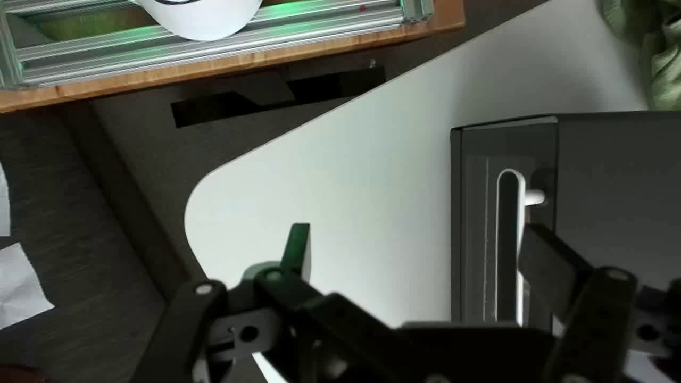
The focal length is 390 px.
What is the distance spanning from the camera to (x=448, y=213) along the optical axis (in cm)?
52.8

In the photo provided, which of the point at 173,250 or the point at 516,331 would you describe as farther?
the point at 173,250

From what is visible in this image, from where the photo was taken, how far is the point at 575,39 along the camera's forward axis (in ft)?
1.655

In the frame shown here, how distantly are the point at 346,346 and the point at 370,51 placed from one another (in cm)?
122.8

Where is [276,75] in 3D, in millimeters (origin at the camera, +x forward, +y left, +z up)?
(1038, 176, 314)

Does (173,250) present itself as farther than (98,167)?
Yes

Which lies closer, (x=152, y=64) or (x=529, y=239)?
(x=529, y=239)

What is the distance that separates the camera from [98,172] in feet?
3.493

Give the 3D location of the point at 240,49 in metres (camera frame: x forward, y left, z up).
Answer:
(0.481, 0.126, 0.178)

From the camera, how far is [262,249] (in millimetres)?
523

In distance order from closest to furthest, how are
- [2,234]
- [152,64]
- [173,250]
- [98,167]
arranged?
1. [152,64]
2. [2,234]
3. [98,167]
4. [173,250]

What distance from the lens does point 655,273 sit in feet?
1.093

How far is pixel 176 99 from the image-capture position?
3.871ft

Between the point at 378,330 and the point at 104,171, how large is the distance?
47.95 inches

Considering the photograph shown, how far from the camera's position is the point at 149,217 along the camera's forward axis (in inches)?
46.22

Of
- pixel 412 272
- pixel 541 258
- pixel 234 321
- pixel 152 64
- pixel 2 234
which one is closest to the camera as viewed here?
pixel 234 321

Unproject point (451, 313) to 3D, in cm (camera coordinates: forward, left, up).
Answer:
(54.7, -15.3, -16.9)

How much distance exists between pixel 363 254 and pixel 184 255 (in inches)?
35.72

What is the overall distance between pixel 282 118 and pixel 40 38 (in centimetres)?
77.0

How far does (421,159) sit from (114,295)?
78.6 centimetres

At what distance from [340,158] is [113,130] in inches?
39.33

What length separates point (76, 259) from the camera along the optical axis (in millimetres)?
875

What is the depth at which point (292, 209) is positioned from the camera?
0.518m
